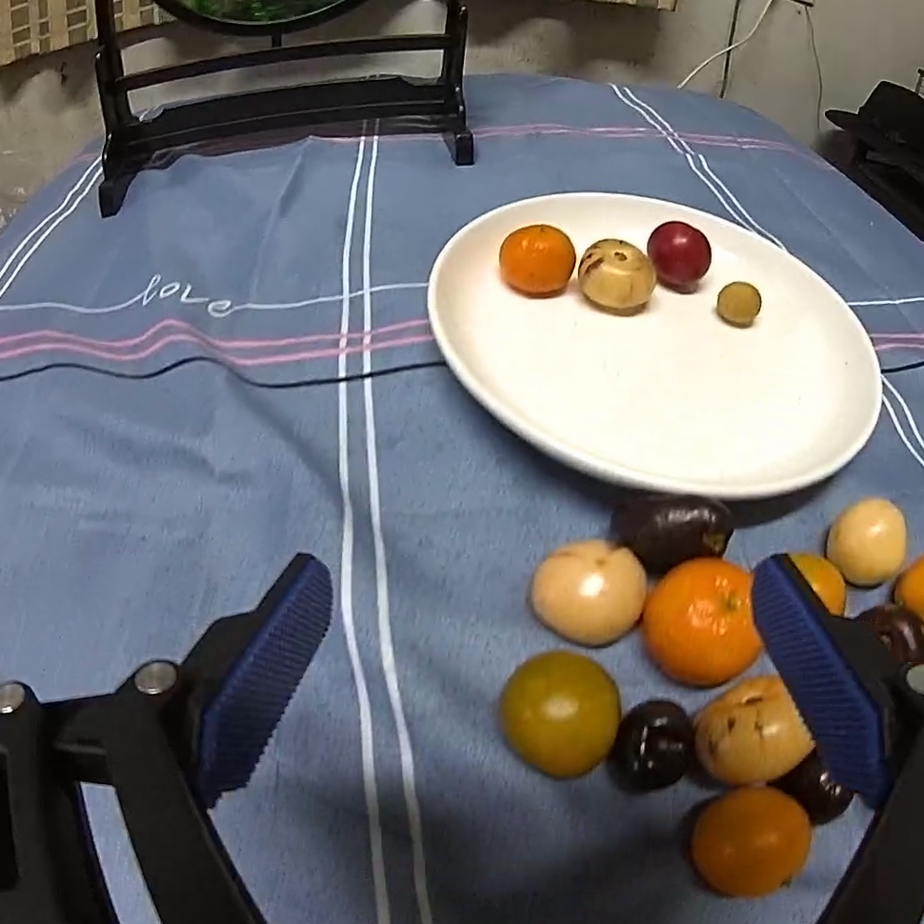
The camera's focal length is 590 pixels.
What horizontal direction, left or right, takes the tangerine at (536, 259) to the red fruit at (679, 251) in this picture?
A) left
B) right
B)

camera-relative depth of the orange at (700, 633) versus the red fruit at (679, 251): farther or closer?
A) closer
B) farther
A)

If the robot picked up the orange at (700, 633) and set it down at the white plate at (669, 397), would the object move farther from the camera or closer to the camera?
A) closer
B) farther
B)

